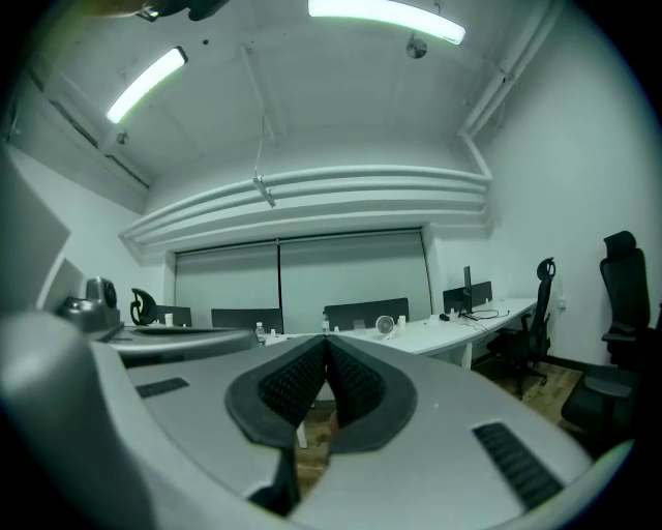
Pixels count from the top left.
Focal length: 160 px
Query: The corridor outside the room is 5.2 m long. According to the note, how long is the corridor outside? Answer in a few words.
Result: 5.2 m long
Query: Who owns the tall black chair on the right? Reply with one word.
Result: Unknown
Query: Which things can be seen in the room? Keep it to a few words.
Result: Chairs, desk, monitor, pipes, lights, blinds
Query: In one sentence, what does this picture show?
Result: A wide-angle view past a gripper's dark jaws shows an office with white walls, a long desk, black chairs and covered windows.
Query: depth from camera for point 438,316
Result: around 1.28 m
